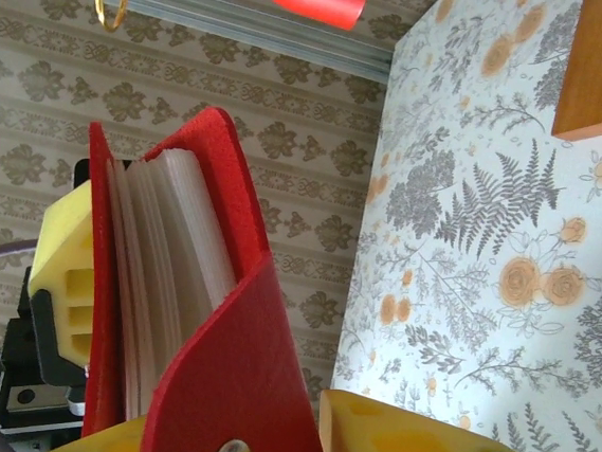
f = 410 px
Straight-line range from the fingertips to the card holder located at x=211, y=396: 0.039 meters.
